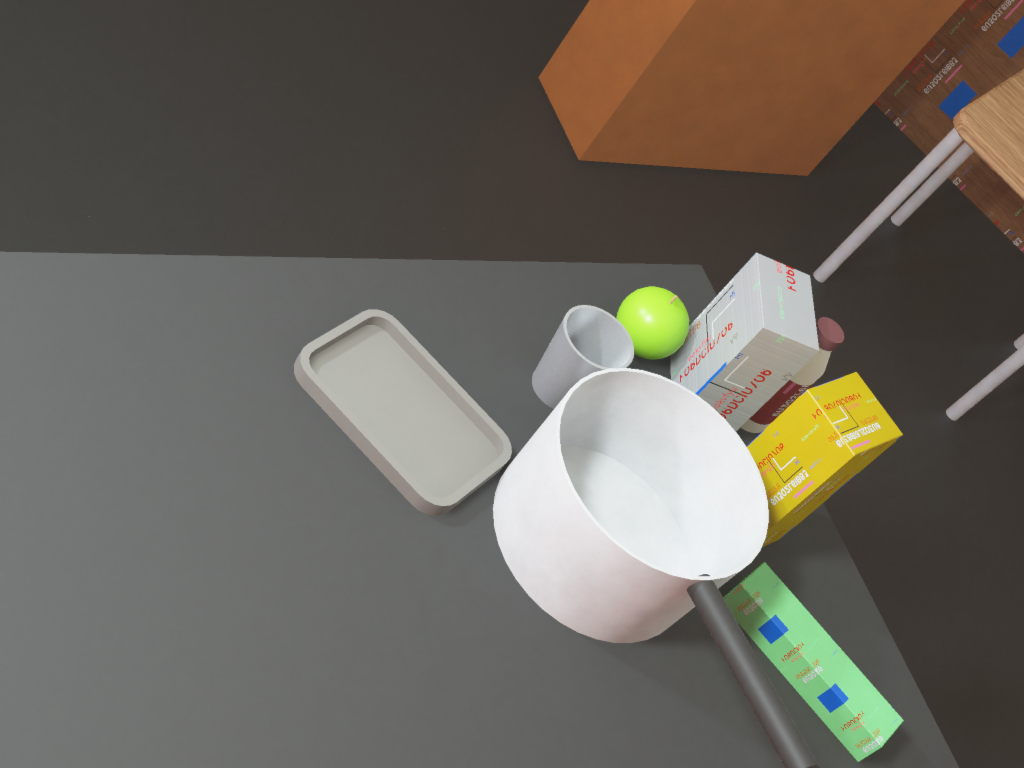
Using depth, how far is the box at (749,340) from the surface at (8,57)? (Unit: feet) 4.8
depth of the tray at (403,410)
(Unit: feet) 4.1
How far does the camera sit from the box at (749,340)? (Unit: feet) 4.3
